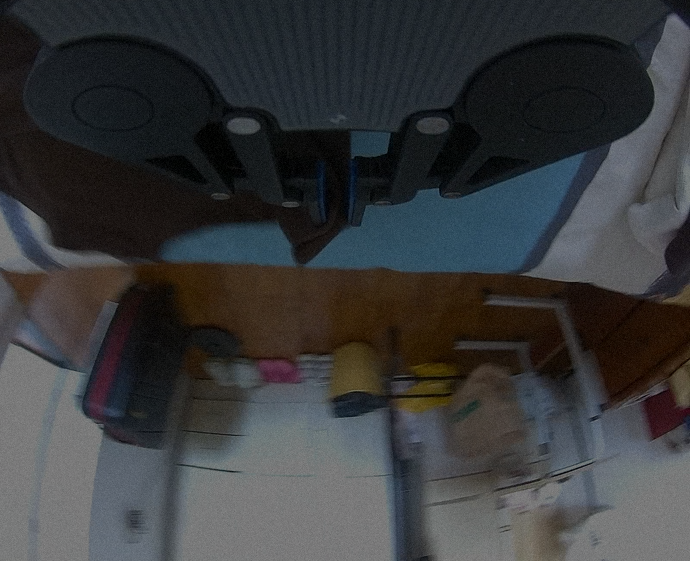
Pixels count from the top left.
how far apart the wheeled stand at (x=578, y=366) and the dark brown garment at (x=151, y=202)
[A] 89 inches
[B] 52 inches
B
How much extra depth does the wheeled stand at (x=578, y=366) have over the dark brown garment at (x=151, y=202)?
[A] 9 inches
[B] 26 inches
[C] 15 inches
B
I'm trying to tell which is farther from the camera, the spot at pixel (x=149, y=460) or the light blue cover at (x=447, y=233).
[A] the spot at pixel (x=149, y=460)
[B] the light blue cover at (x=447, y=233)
A
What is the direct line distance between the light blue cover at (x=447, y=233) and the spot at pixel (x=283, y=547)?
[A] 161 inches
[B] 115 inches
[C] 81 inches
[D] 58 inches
D
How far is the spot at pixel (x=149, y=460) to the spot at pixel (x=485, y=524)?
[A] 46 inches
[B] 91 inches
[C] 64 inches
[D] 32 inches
C
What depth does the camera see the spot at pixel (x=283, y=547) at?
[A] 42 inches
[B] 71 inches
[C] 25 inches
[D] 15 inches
A
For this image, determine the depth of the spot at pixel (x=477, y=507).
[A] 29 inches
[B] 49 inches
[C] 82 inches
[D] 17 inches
B
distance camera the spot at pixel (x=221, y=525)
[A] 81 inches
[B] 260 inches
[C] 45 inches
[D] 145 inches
C
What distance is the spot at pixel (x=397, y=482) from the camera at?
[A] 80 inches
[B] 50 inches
B
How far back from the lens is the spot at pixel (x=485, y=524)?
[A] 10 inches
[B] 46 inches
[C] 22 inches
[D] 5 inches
B
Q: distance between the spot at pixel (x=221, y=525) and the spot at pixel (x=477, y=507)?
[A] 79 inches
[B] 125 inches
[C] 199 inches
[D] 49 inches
D
